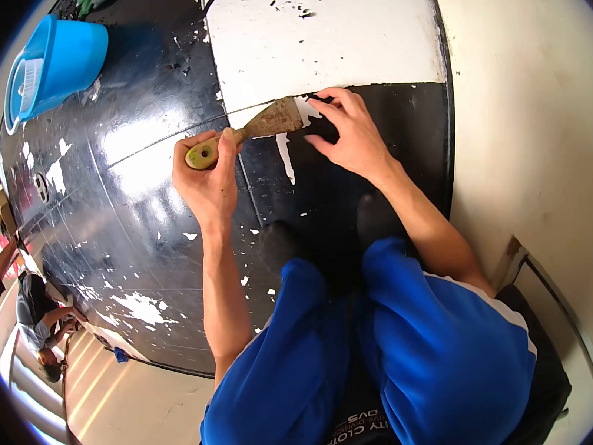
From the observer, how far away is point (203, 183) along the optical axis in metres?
0.242

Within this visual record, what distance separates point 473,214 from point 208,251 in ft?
1.396

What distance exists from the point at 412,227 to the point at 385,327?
6.60 inches

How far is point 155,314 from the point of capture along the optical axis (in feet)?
2.401

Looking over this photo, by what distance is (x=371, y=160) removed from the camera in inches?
11.50

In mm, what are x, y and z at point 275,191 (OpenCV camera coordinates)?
(-40, -58, 423)

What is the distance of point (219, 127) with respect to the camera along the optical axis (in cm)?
36.2

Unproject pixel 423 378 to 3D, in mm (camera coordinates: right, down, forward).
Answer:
(88, 114, 115)

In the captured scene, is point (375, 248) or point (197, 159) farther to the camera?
point (375, 248)

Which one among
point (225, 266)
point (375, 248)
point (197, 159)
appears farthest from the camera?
point (375, 248)

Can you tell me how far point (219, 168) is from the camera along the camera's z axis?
244 mm

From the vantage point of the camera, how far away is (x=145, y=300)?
2.240 ft

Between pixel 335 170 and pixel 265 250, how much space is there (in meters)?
0.214

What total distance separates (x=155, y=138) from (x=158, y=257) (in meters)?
0.329

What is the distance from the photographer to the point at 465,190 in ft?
1.070

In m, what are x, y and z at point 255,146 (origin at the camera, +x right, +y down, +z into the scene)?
(-0.073, -0.132, 0.379)

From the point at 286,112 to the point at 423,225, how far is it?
27.0cm

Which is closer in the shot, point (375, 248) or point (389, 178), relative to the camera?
point (389, 178)

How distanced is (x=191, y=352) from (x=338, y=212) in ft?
3.282

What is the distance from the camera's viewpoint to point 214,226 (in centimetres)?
26.4

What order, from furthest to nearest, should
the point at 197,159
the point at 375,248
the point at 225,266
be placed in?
the point at 375,248 → the point at 225,266 → the point at 197,159

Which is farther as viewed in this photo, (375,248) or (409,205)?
(375,248)

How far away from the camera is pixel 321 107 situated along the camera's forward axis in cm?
30.3
